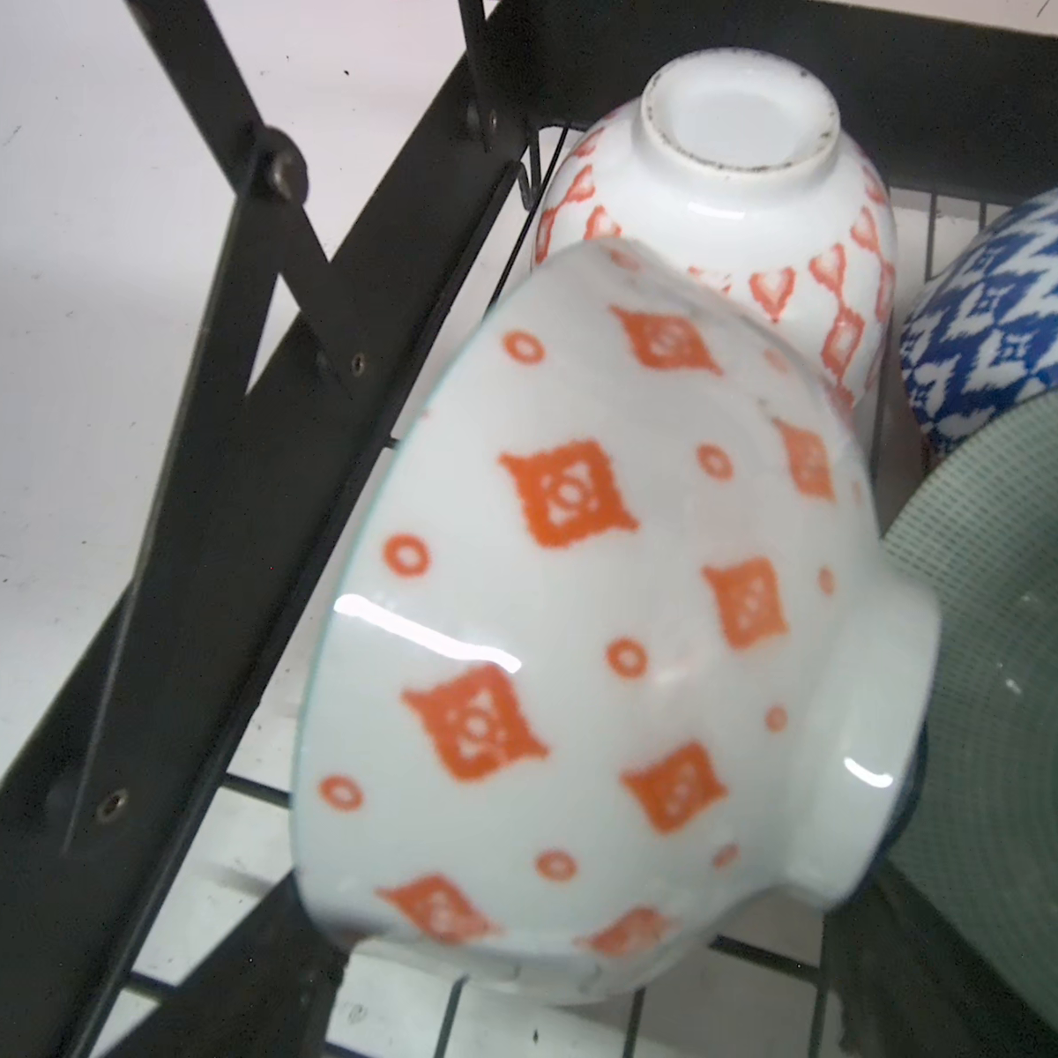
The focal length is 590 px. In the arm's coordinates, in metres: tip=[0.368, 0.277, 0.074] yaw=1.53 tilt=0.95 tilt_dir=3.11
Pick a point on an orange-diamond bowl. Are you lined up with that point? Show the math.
Orange-diamond bowl: pixel (575, 641)
Where the gripper would land, going straight down: (594, 861)
Gap right in the image: about -0.002 m
Gap up in the image: about 0.019 m
Image right, in the arm's axes = (cos(yaw), sin(yaw)) = (cos(1.53), sin(1.53)) = (0.041, 0.999)
Image up, in the arm's axes = (-sin(yaw), cos(yaw)) = (-0.999, 0.041)
Move = gap right * image right + gap up * image up = -0.002 * (0.041, 0.999) + 0.019 * (-0.999, 0.041) = (-0.019, -0.001) m
Target = tip + move = (0.368, 0.277) + (-0.019, -0.001) = (0.349, 0.276) m
Distance to move = sqrt((-0.019)^2 + (-0.001)^2) = 0.019 m
Lined up (within 0.02 m)? 0.019 < 0.02, so yes
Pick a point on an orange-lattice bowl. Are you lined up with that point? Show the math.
Orange-lattice bowl: pixel (738, 182)
Where the gripper would land, going straight down: (594, 861)
Gap right in the image: about 0.033 m
Gap up in the image: about 0.130 m
Image right, in the arm's axes = (cos(yaw), sin(yaw)) = (cos(1.53), sin(1.53)) = (0.041, 0.999)
Image up, in the arm's axes = (-sin(yaw), cos(yaw)) = (-0.999, 0.041)
Move = gap right * image right + gap up * image up = 0.033 * (0.041, 0.999) + 0.130 * (-0.999, 0.041) = (-0.129, 0.038) m
Target = tip + move = (0.368, 0.277) + (-0.129, 0.038) = (0.239, 0.315) m
Distance to move = sqrt((-0.129)^2 + 0.038^2) = 0.134 m
Lined up (within 0.02 m)? 0.134 >= 0.02, so no
